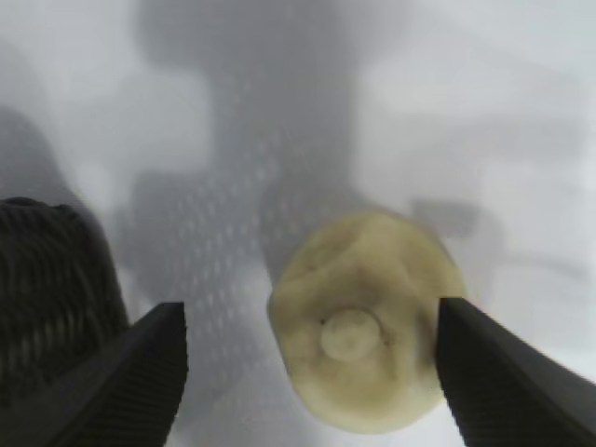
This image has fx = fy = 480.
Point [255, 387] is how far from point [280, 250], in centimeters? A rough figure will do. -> 6
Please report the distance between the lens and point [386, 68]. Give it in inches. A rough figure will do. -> 6
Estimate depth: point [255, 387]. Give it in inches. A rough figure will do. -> 7
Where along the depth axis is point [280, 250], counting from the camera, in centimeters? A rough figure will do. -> 17
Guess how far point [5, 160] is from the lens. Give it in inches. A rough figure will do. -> 9
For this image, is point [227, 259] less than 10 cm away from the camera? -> no
